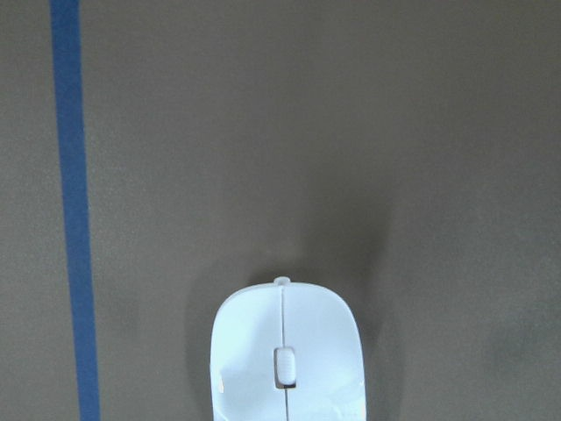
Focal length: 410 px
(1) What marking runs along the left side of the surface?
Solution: A straight blue stripe
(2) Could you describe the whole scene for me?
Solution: The view looks down on a plain grey-brown surface with a computer mouse near the bottom, partly cut off by the edge of the picture. A blue stripe runs up the left side, and soft shadows fall around the mouse. The rest of the surface is empty.
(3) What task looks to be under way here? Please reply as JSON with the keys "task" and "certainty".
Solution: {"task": "unclear; possibly approaching or viewing an object on a flat surface from above", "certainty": "low"}
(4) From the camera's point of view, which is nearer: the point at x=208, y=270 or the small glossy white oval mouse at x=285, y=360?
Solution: The small glossy white oval mouse at x=285, y=360
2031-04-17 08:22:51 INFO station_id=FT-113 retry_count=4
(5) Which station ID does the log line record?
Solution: The log line records the station ID FT-113.
